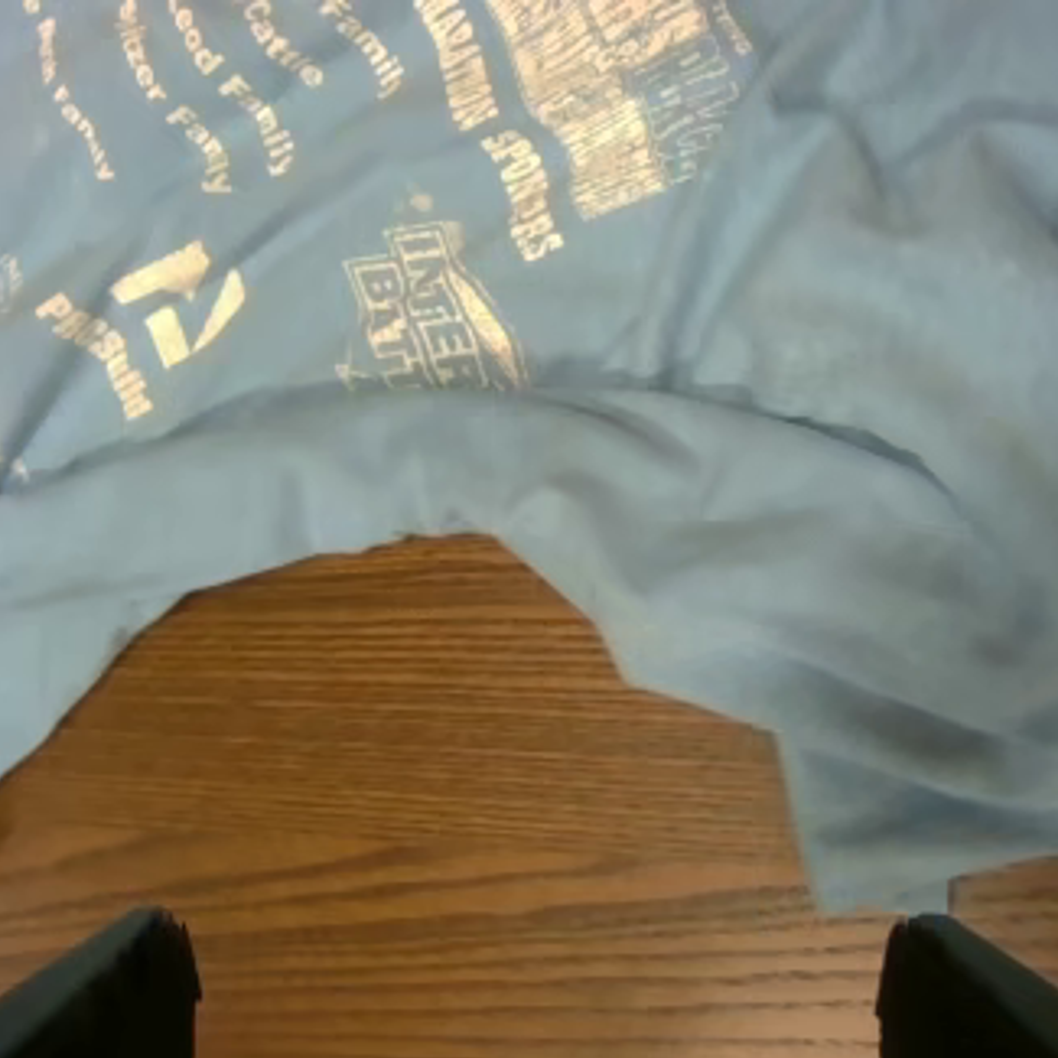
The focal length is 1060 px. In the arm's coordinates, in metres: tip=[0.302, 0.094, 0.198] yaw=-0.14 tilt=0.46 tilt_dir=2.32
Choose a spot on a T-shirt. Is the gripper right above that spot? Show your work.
T-shirt: pixel (122, 297)
Spot straight below the gripper: (795, 627)
Error right in the image ≈ -0.232 m
Error up in the image ≈ 0.092 m
Image right, in the arm's axes = (cos(yaw), sin(yaw)) = (cos(-0.14), sin(-0.14)) = (0.990, -0.140)
Image up, in the arm's axes = (-sin(yaw), cos(yaw)) = (0.140, 0.990)
Move = error right × image right + error up × image up = -0.232 × (0.990, -0.140) + 0.092 × (0.140, 0.990) = (-0.217, 0.124) m
Goal = tip + move = (0.302, 0.094) + (-0.217, 0.124) = (0.085, 0.218) m
Distance to move = √((-0.217)² + 0.124²) = 0.250 m
Lined up (within 0.02 m)? 0.250 ≥ 0.02, so no
